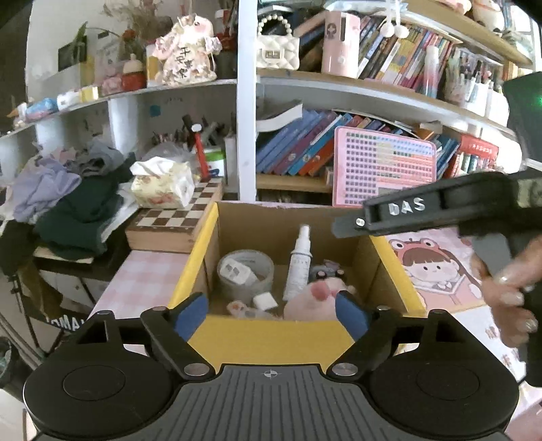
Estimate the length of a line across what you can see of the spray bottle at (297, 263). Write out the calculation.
Physical span ≈ 2.9 cm
Edge pixels: (289, 262), (309, 265)
Apparent span = √((309 − 289)² + (265 − 262)²) = 20 px
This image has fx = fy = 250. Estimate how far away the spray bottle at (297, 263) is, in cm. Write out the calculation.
Distance = focal length × physical span / apparent span = 250 × 2.9 / 20 = 36.2 cm
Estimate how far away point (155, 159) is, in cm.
49.1
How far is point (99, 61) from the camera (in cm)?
62.1
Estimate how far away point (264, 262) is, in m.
0.385
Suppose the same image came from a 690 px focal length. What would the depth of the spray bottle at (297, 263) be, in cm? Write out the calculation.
Distance = focal length × physical span / apparent span = 690 × 2.9 / 20 = 100.0 cm
